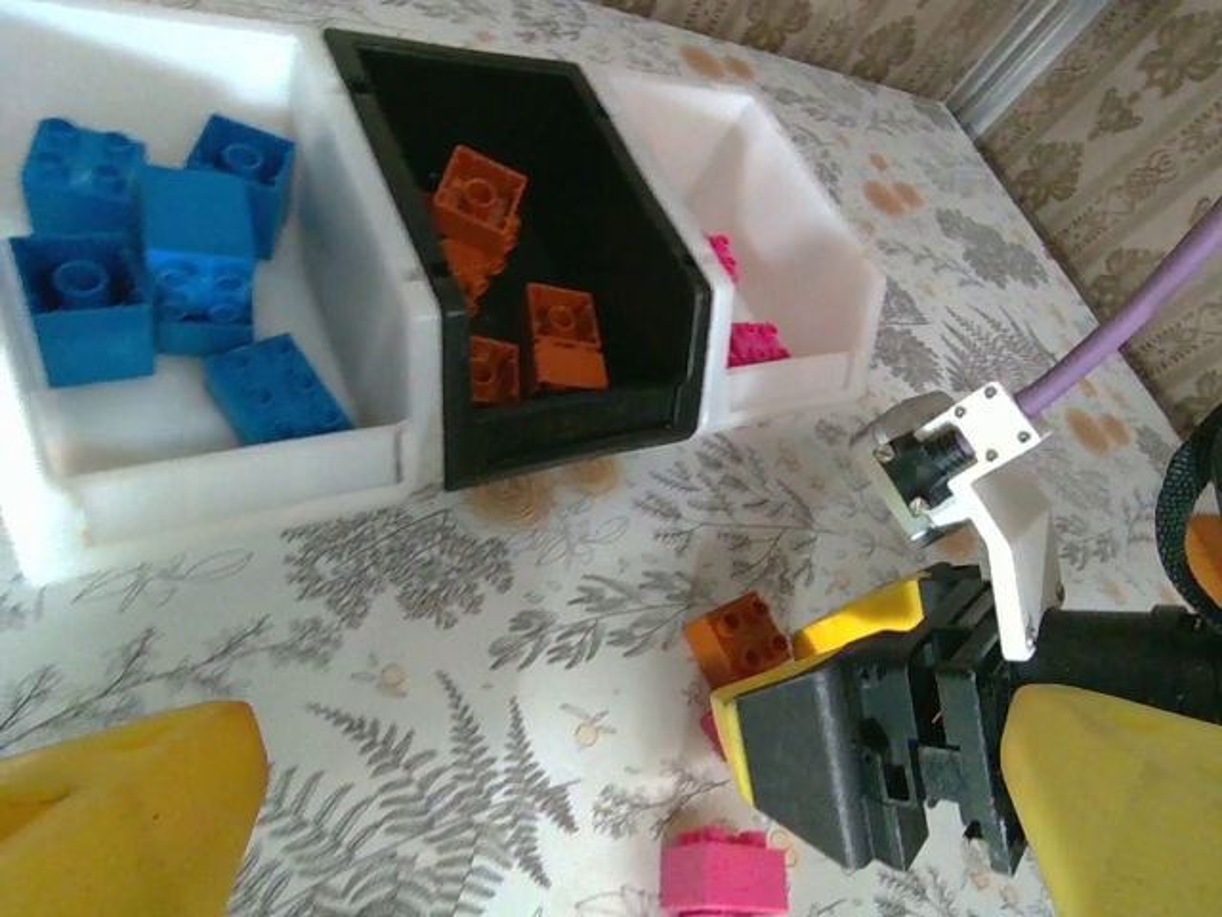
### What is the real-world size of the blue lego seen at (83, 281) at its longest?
It's 0.046 metres long.

